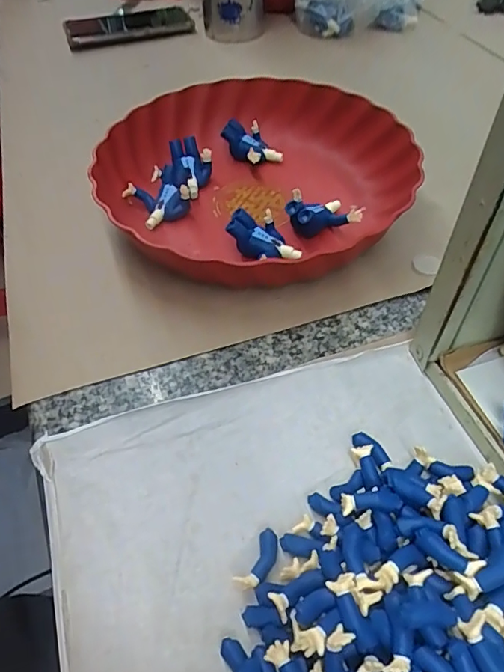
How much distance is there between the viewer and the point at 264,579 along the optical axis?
22.7 centimetres

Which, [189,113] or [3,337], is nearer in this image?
[189,113]

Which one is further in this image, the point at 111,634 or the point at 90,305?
the point at 90,305

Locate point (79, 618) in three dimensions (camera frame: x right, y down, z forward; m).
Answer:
(-0.080, 0.130, 0.225)

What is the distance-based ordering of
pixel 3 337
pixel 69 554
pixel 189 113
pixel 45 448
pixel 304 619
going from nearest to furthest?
pixel 304 619
pixel 69 554
pixel 45 448
pixel 189 113
pixel 3 337

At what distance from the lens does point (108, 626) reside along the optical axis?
22.4 centimetres

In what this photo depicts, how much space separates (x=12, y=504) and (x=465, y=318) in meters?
0.981

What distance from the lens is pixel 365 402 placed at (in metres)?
0.291

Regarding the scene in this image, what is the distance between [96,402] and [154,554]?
0.097 meters

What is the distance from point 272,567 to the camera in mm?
232

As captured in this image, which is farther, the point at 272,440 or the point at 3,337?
the point at 3,337

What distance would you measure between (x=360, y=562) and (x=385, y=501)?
1.21 inches

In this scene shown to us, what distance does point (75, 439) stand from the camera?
0.276 m

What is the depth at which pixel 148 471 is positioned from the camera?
0.268m

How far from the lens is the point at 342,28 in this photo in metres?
0.604

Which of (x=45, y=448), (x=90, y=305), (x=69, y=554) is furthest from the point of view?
(x=90, y=305)

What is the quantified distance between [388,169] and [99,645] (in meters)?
0.368

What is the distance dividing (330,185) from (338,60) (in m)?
0.258

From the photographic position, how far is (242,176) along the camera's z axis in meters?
0.432

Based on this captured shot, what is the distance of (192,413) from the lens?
284 mm

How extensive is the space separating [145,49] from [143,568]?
0.567 meters

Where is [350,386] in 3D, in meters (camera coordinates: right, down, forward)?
(0.060, 0.031, 0.296)

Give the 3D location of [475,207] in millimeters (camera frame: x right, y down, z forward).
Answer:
(101, -58, 221)
